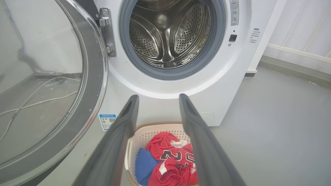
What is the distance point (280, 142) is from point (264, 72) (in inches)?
37.81

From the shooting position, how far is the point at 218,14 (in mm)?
379

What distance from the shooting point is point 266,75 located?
50.51 inches

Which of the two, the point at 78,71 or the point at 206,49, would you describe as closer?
the point at 78,71

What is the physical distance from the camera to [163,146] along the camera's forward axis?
0.501 meters

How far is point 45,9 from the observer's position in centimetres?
19.1

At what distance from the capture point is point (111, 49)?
0.405 m

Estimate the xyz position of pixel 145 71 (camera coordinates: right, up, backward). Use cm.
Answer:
(-6.9, 6.9, -46.7)

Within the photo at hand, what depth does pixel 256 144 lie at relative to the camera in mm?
627

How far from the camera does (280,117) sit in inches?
31.39

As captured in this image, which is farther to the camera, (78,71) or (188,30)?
(188,30)

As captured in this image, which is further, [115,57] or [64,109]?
[115,57]

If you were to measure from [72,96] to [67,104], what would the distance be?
0.021 metres

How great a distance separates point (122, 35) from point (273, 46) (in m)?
1.823

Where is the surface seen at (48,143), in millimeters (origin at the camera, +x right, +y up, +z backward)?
(-230, -107, -242)

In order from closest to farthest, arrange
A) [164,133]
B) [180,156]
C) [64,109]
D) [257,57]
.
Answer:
[64,109] < [180,156] < [164,133] < [257,57]

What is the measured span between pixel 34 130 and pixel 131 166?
298mm

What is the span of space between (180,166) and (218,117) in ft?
1.027

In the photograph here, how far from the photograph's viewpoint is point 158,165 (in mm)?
430

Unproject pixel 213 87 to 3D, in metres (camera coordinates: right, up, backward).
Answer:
(0.201, 0.009, -0.516)

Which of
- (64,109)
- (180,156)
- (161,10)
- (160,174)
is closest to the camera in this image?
(64,109)

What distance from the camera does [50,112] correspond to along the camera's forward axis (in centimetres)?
24.5

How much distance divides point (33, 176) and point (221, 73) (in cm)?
56.2
